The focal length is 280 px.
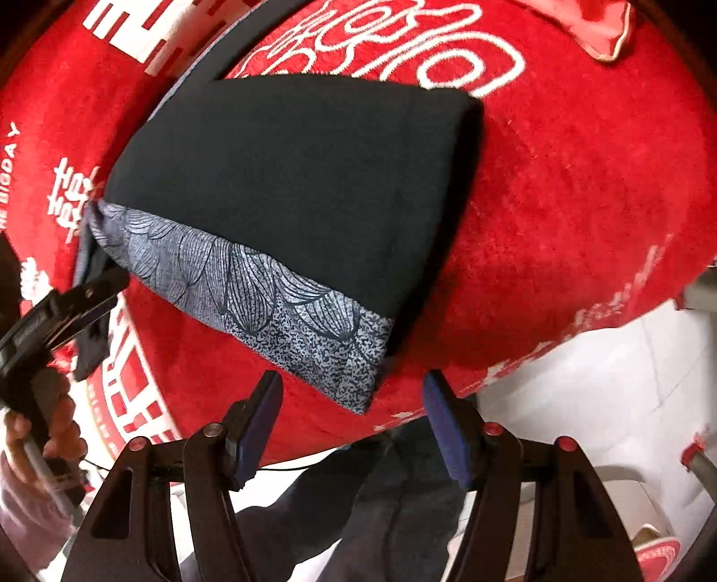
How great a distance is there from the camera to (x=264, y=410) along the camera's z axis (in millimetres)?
92

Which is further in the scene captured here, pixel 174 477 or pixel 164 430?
pixel 164 430

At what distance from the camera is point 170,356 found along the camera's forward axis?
190mm

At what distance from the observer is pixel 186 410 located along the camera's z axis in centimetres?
18.6

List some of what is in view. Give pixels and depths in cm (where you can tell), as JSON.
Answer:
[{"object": "waistband", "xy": [269, 309], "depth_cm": 13.8}, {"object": "pants", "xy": [305, 179]}, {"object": "red cloth", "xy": [560, 224]}, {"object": "white floor", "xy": [583, 381]}]

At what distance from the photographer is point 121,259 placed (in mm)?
178

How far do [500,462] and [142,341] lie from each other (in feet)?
0.930

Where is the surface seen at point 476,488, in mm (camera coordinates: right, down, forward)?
(35, 52, 60)

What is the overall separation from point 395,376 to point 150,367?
222 mm

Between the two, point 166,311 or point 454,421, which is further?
point 166,311

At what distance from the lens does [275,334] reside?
0.462 feet

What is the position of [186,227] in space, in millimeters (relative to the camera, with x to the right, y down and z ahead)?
(-112, -52, 155)

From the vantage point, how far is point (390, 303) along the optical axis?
0.119 m

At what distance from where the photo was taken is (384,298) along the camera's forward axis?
11.9 centimetres

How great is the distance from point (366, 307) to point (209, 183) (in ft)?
0.417

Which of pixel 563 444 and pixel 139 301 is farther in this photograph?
pixel 139 301

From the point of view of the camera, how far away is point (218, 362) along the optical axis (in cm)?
17.1

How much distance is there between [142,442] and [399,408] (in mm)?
124
